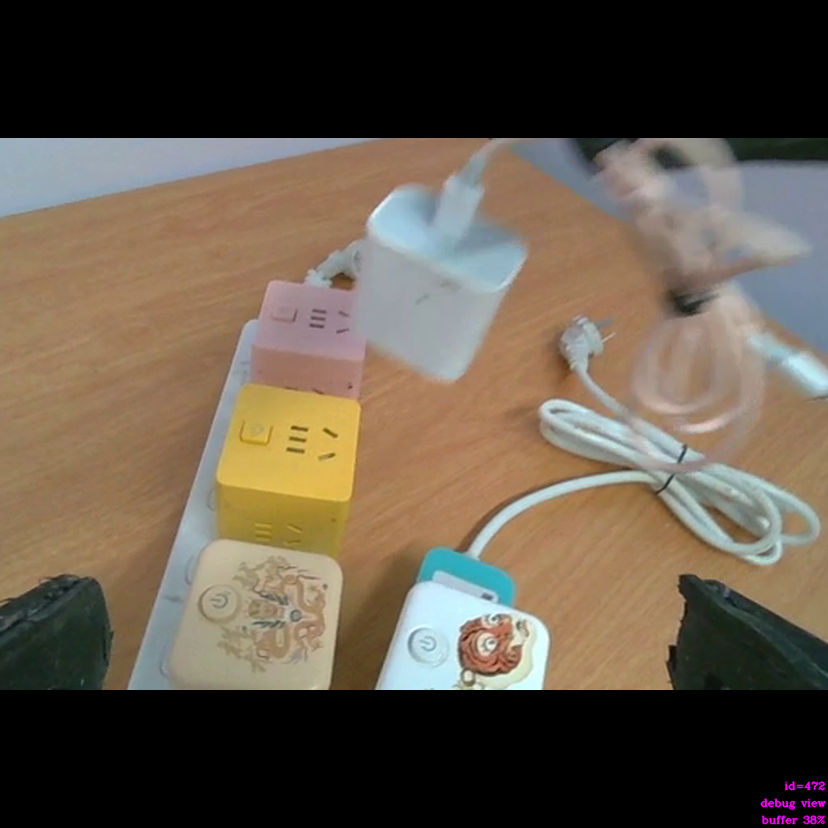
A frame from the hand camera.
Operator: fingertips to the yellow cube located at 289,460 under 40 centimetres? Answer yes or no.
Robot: yes
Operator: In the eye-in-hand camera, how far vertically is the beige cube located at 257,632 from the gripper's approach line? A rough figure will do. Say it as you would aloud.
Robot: ten centimetres down
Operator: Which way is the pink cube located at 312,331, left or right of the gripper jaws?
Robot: left
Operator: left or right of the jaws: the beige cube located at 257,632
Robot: left
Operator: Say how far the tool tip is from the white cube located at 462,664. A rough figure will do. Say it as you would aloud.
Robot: fifteen centimetres
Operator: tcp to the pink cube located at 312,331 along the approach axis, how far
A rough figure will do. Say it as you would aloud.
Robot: twenty-five centimetres
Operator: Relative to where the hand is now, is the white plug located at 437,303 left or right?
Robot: right
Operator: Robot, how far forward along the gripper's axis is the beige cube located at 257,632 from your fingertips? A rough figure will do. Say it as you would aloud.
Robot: nine centimetres
